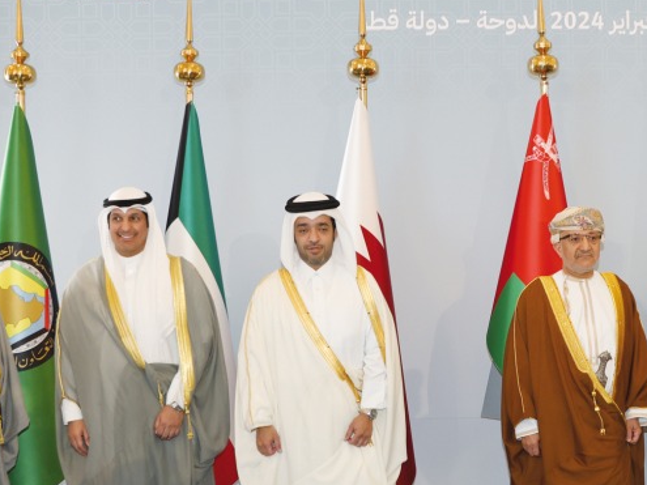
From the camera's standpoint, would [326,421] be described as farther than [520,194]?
No

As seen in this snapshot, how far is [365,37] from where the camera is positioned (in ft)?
14.4

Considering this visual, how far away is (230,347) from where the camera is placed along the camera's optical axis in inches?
156

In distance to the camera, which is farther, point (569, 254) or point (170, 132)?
point (170, 132)

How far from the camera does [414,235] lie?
4.42 metres

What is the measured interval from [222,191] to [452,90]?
110 centimetres

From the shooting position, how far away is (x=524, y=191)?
4.01 metres

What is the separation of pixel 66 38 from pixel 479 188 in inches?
74.7

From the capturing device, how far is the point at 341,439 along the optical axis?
11.2 ft

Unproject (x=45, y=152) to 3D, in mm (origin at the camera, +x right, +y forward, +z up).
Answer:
(-1185, 4541, 382)

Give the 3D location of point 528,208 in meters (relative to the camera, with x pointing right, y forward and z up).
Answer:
(0.83, 3.99, 0.14)

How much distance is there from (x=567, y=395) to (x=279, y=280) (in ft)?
3.57

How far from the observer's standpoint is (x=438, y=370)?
14.4ft

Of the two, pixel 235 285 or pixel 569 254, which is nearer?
pixel 569 254

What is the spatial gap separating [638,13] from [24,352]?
2.93 m

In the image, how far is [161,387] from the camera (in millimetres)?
3592

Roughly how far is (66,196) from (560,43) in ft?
7.41

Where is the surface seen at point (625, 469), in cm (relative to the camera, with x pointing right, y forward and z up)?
(106, 339, -80)

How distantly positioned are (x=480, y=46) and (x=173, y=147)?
141 centimetres

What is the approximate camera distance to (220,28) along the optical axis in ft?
14.8

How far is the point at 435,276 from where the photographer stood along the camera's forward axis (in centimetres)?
440
